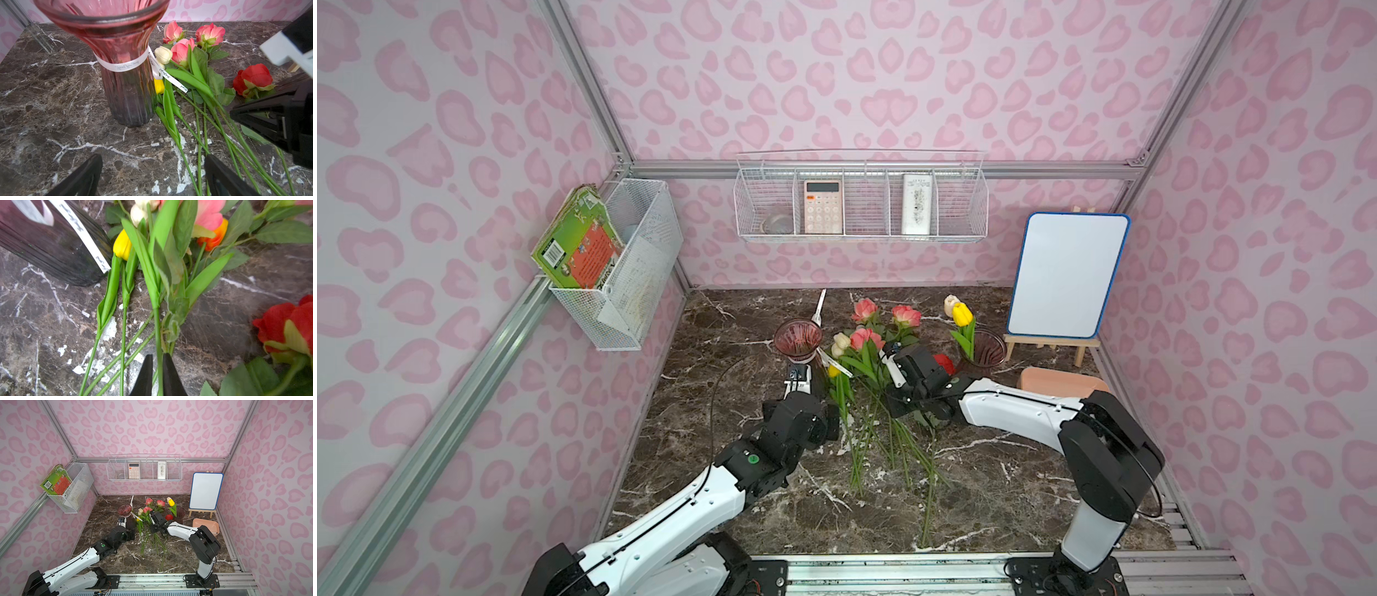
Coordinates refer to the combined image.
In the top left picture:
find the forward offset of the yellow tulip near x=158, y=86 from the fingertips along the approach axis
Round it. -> ~7 inches
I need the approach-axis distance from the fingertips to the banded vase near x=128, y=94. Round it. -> ~3 inches
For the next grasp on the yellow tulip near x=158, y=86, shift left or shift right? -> right
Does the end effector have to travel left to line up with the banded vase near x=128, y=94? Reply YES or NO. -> YES
